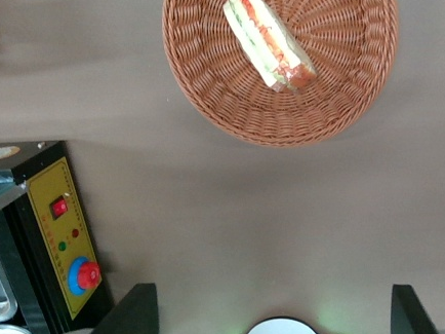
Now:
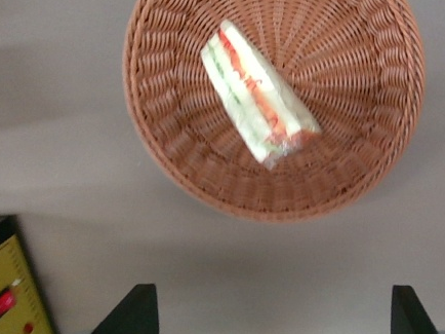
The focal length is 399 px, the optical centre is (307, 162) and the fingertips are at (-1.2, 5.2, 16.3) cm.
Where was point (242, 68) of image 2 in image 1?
[256, 17]
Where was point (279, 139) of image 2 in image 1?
[284, 70]
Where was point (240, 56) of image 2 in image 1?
[255, 8]
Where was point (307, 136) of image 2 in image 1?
[305, 71]
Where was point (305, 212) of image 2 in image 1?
[301, 138]
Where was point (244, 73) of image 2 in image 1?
[258, 21]
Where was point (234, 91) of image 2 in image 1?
[249, 36]
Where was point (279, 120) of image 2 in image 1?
[284, 56]
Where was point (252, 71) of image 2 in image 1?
[264, 20]
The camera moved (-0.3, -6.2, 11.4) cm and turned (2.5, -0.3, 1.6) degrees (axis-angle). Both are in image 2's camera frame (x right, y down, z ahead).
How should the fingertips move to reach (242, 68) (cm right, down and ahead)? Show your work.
In image 1: (256, 17)
Lens distortion: small
Without the rotation = (256, 17) rotated by (-2.5, 0.3, -1.6) degrees = (255, 38)
Shift in y = 38 - 68 = -30 px
Pixels from centre = 38 - 162 = -124 px
Depth = (focal length * move down - pixels from centre * move ahead) / shift = (399 * (-6.2) - (-124) * 11.4) / (-30) = (-2473.8 - (-1413.6)) / (-30) = -1060.2 / (-30) = 35.3 cm
Right of the camera = (x - centre x) * depth / focal length = (242 - 307) * 35.3 / 399 = -5.8 cm
Down from the camera = (y - centre y) * depth / focal length = (68 - 162) * 35.3 / 399 = -8.3 cm
Offset = (right, down, depth) - fingertips = (-5.8, -8.3, 35.3) - (-1.2, 5.2, 16.3) = (-4.6, -13.5, 19.0) cm
Between the fingers? no
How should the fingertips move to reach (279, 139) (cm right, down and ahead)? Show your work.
In image 1: (284, 70)
Lens distortion: small
Without the rotation = (284, 70) rotated by (-2.5, 0.3, -1.6) degrees = (284, 89)
Shift in y = 89 - 139 = -50 px
Pixels from centre = 89 - 162 = -73 px
Depth = (focal length * move down - pixels from centre * move ahead) / shift = (399 * (-6.2) - (-73) * 11.4) / (-50) = (-2473.8 - (-832.2)) / (-50) = -1641.6 / (-50) = 32.8 cm
Right of the camera = (x - centre x) * depth / focal length = (279 - 307) * 32.8 / 399 = -2.3 cm
Down from the camera = (y - centre y) * depth / focal length = (139 - 162) * 32.8 / 399 = -1.9 cm
Offset = (right, down, depth) - fingertips = (-2.3, -1.9, 32.8) - (-1.2, 5.2, 16.3) = (-1.1, -7.1, 16.5) cm
Between the fingers? no
